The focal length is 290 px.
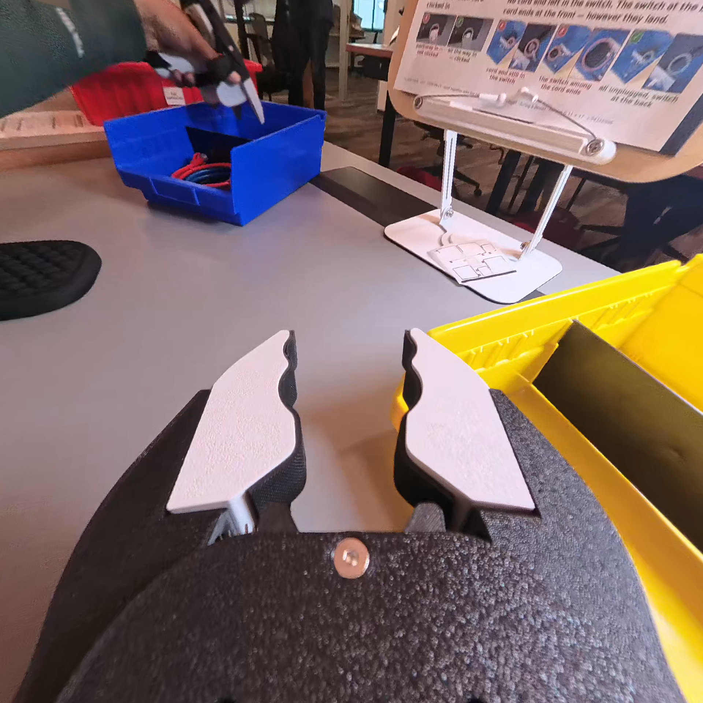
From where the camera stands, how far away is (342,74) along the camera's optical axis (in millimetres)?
4711

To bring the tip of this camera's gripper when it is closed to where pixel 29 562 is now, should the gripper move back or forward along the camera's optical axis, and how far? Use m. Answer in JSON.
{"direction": "forward", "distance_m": 0.024}

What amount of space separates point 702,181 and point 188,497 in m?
1.741

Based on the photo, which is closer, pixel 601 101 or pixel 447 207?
pixel 601 101

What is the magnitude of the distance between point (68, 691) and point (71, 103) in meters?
1.240

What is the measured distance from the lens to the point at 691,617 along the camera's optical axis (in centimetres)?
16.8

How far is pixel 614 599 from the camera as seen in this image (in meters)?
0.048

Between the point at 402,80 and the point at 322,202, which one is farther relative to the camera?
the point at 322,202

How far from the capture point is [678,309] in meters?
0.262

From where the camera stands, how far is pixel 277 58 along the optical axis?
2.931 meters

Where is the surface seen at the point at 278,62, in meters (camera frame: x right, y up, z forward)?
(-0.730, 2.890, 2.949)

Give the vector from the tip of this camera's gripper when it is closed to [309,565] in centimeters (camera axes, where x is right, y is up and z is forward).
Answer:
(-0.7, -4.4, -9.6)

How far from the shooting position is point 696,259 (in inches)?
9.80

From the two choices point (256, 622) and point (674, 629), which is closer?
point (256, 622)

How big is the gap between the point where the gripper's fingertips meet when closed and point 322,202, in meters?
0.455

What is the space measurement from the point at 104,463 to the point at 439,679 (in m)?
0.251

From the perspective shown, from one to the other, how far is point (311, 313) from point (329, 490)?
18.5 cm

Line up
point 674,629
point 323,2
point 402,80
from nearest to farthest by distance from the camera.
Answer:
point 674,629 < point 402,80 < point 323,2

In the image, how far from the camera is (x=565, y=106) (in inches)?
10.35

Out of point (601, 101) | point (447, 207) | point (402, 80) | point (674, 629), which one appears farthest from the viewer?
point (447, 207)

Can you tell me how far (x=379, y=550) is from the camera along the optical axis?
51mm

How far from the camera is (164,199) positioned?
0.446 meters

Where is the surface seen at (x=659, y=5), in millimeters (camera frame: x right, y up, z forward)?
(227, 255, 217)

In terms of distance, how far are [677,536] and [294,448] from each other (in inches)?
10.96

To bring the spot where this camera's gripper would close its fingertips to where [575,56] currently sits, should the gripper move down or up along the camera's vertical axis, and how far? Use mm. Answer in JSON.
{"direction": "up", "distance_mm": 244}

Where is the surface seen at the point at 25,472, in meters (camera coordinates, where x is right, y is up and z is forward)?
(-0.219, -0.082, 0.199)

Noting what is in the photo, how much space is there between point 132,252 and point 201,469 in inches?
16.75
